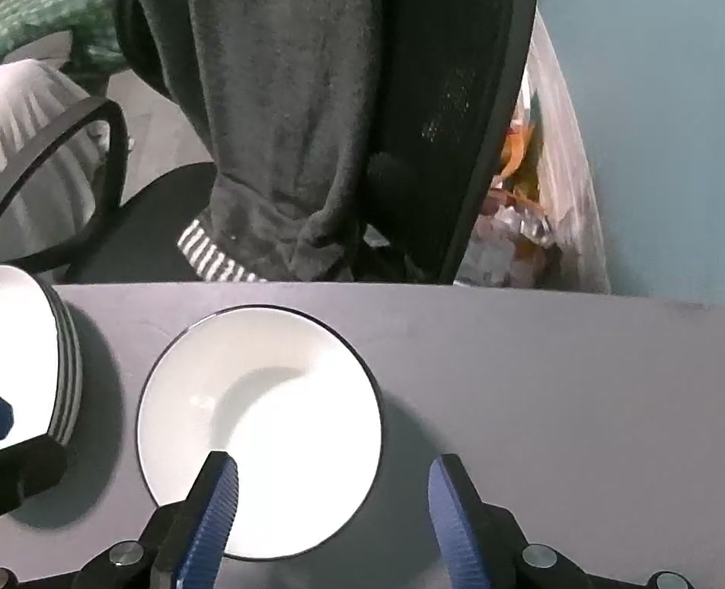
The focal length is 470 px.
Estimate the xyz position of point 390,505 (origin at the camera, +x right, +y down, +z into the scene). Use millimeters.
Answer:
(17, 122, 254)

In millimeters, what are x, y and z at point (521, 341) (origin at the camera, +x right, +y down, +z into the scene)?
(98, 27, 279)

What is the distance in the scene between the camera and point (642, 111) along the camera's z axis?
436 mm

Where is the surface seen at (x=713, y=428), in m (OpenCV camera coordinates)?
(0.245, 0.082, 0.248)

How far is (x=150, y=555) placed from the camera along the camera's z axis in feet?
0.233

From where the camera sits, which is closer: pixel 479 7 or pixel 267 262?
pixel 479 7

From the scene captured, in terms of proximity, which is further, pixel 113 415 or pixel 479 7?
pixel 113 415

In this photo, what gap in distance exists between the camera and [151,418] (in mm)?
196

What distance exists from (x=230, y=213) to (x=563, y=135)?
536 mm

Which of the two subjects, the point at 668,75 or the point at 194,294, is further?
the point at 668,75

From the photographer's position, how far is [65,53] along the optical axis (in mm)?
1093

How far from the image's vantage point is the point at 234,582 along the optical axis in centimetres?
24.3

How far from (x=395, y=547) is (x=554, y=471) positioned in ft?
0.347

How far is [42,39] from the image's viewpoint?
3.465ft

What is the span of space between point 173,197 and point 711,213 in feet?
2.010

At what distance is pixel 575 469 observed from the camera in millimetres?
251

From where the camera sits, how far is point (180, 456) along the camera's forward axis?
20.7 centimetres

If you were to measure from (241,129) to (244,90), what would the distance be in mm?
58

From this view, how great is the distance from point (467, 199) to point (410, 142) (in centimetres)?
8.8

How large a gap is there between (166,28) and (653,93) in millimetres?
494

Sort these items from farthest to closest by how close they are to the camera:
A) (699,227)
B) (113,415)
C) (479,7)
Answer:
1. (699,227)
2. (113,415)
3. (479,7)

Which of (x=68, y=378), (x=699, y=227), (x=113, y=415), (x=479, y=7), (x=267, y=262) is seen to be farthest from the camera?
(x=267, y=262)

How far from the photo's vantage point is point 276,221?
20.67 inches
